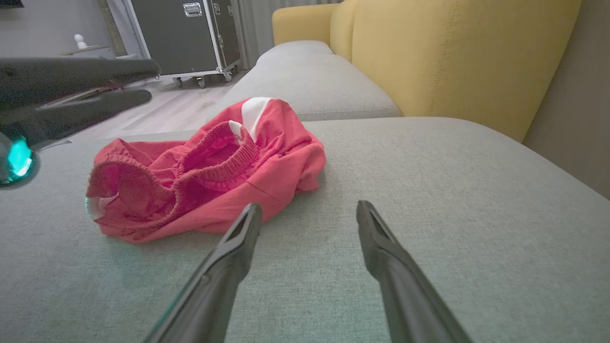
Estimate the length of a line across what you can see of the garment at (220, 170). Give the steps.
Real size: about 21.2 cm
Endpoints: (88, 212), (318, 140)
Size in pixels = sqrt((318 - 88)^2 + (212 - 140)^2) = 241 px
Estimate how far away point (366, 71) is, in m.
1.085
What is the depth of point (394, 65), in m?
0.735
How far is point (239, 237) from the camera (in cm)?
8.7
